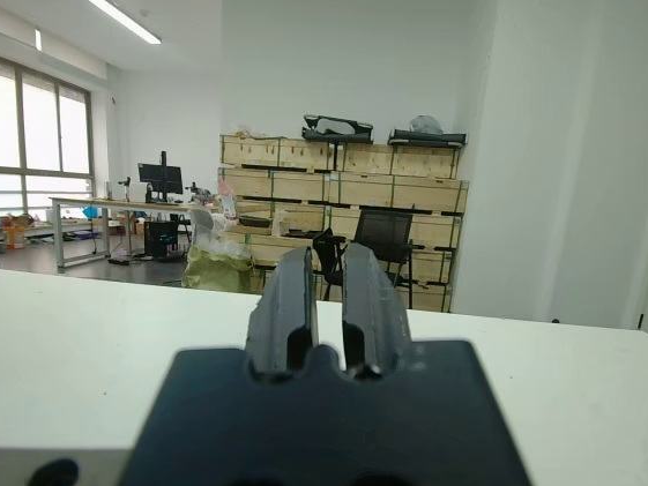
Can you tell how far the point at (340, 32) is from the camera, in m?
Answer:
Close to 2.975 m.
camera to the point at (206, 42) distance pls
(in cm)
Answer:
The point at (206, 42) sits about 415.6 cm away.
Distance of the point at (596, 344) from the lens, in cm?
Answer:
The camera is 54.3 cm from the point at (596, 344).
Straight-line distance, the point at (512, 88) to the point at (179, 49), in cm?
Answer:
It comes to 381.9 cm.
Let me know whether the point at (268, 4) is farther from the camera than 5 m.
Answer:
no
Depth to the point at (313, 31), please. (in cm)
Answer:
Looks like 301.7 cm.
